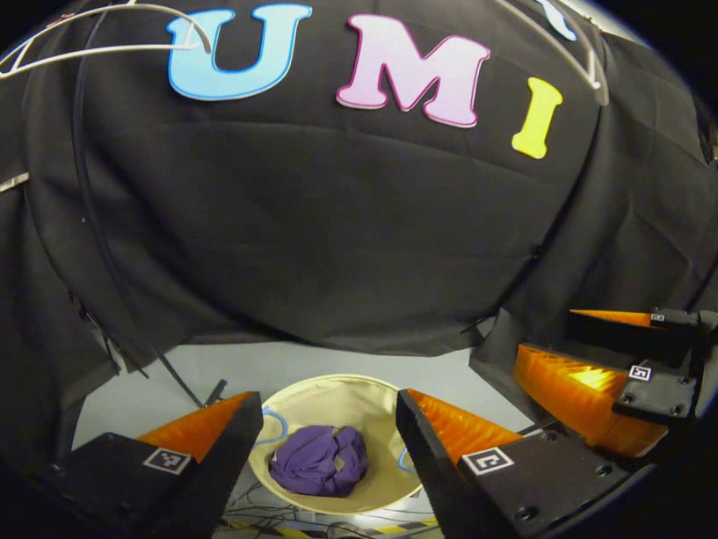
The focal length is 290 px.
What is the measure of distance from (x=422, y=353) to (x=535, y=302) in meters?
0.544

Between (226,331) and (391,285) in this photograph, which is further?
(226,331)

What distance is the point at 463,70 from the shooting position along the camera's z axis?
46.0 centimetres

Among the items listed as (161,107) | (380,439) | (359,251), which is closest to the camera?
(161,107)

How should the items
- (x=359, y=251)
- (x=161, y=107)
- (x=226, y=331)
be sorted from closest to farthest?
(x=161, y=107), (x=359, y=251), (x=226, y=331)

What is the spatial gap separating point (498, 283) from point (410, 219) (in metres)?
0.525

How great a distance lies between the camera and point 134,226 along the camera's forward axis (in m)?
0.571

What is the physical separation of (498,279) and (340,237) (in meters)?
0.639

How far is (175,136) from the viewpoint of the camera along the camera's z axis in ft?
1.468

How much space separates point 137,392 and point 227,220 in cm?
94.2

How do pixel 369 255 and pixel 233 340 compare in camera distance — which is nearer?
pixel 369 255

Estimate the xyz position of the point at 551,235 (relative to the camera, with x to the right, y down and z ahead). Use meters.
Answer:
(0.737, -0.140, 0.880)

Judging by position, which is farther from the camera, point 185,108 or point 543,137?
point 543,137

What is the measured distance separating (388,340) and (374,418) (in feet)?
1.667

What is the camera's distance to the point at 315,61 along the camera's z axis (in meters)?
0.412

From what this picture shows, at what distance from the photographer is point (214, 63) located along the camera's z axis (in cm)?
36.1

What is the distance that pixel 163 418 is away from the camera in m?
0.740

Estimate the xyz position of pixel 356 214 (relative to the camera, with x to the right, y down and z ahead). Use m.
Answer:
(-0.005, -0.153, 0.685)

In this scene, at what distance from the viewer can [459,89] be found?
0.494 meters

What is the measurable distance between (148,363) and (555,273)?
5.616 feet

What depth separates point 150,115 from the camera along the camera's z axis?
391 mm

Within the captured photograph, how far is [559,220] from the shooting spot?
32.40 inches

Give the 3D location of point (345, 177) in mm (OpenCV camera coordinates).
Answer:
(-27, -239, 611)
